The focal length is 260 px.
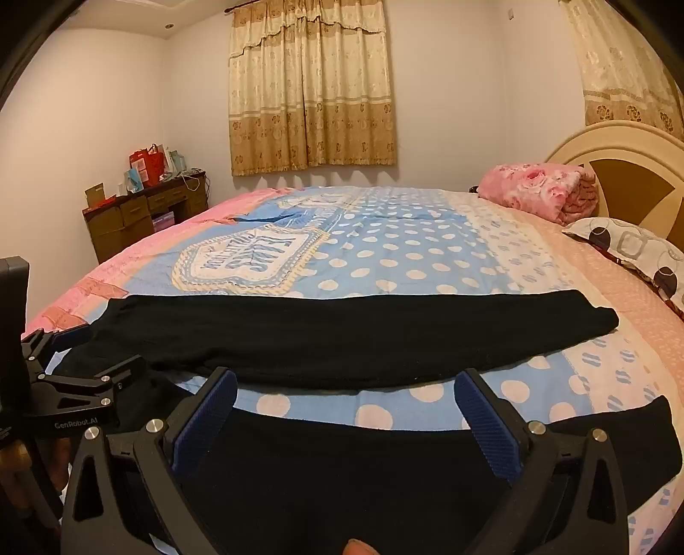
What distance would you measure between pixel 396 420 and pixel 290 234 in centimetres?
52.8

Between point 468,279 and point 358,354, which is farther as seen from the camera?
point 468,279

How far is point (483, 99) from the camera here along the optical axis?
60.45 inches

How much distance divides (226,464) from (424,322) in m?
0.250

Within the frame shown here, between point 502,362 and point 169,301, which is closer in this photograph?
point 502,362

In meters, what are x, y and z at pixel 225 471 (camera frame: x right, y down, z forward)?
(-0.087, 0.130, 0.146)

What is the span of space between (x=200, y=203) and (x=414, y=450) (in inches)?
105.35

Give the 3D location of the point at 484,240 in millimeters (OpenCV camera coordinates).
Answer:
(333, -125, 549)

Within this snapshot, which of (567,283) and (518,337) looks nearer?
(518,337)

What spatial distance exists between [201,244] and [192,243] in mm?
39

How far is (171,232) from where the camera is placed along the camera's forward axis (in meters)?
0.670

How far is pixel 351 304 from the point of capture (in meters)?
0.336

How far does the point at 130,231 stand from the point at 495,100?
3107 mm

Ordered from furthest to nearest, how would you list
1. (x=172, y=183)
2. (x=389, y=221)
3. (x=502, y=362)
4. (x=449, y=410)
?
(x=172, y=183) → (x=389, y=221) → (x=502, y=362) → (x=449, y=410)

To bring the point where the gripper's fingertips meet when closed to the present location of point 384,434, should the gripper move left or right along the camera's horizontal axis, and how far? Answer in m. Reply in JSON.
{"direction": "right", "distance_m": 0.028}

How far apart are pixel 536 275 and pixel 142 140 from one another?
10.171 ft

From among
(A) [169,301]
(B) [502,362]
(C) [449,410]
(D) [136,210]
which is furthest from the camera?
(D) [136,210]

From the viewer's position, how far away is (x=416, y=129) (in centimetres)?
181.1

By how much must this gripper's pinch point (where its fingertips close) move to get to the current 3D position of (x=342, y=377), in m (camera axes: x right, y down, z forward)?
(-0.002, 0.038, 0.098)

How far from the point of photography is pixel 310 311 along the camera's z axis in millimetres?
324

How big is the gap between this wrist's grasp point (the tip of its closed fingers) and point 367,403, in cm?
9.9

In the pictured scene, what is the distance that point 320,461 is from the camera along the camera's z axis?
0.155 meters

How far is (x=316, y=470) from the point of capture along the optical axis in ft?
0.491

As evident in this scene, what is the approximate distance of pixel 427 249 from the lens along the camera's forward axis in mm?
499

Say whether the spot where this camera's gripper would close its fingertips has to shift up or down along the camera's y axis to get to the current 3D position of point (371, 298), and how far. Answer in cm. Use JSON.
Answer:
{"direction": "up", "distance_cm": 3.0}

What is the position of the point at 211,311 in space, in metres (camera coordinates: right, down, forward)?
(-0.183, 0.024, 0.331)

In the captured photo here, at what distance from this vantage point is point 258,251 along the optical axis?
1.738 feet
